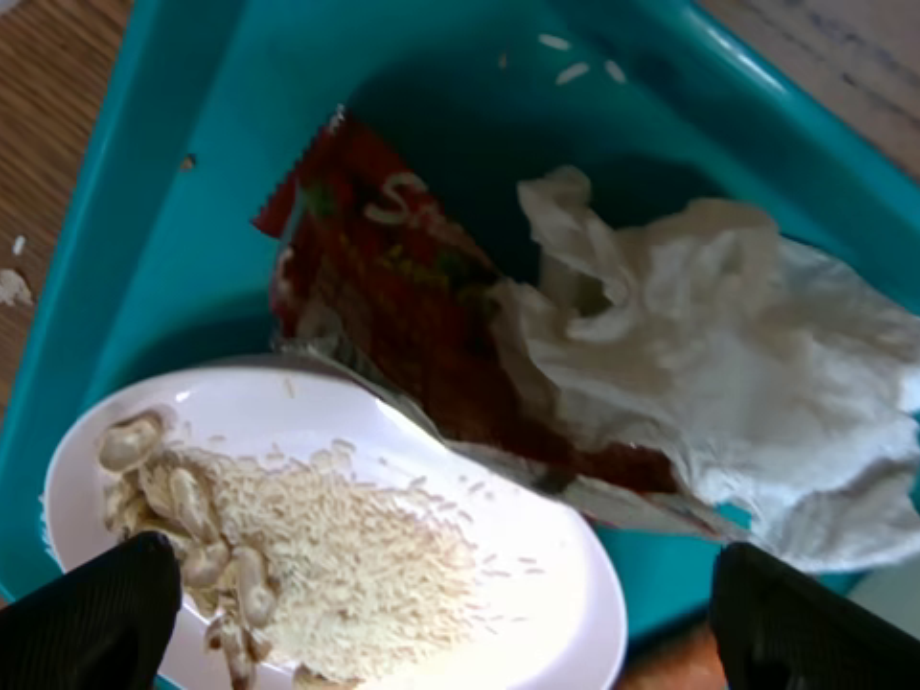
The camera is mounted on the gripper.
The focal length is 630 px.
(1) Given the tissue and the tray at (234, 75), which one is farther from the end-effector's fingertips?
A) the tray B) the tissue
Solution: A) the tray
(2) With respect to the picture, does the tray at (234, 75) head down or up to reach the plate at (263, 405)?
A) up B) down
Solution: B) down
(3) In the wrist camera image, does the plate at (263, 405) need to be moved right or left to be at the tissue?
A) left B) right
Solution: B) right
(4) The tissue stays put while the plate at (263, 405) is moved to it. Is that move closer to the camera or farther from the camera?
A) closer B) farther
Solution: A) closer
